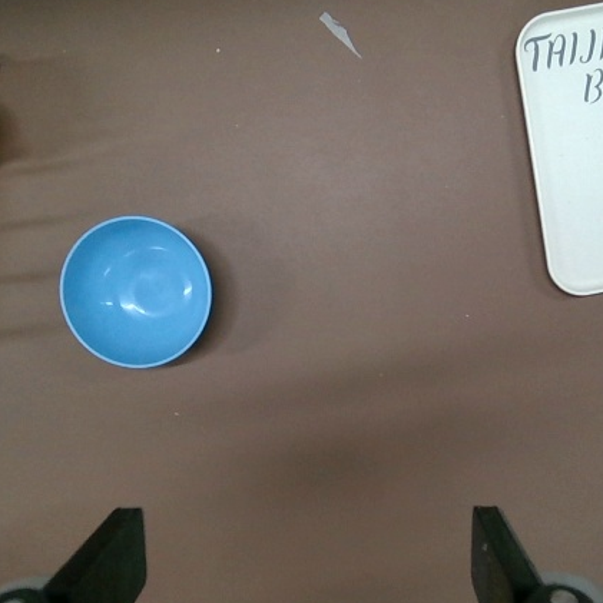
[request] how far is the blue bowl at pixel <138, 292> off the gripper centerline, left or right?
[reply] 187 mm left
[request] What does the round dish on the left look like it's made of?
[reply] It looks like it's made of smooth, glossy plastic or melamine.
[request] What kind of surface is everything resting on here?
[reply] Everything rests on a plain, flat brown surface with a few small pale specks on it.
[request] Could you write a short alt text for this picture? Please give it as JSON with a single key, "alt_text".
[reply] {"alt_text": "Top-down view of a blue bowl and part of a white tray with lettering, with two dark gripper fingers at the bottom edge."}
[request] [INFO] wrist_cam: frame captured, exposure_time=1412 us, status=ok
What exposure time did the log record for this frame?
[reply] The log recorded an exposure time of 1412 us.
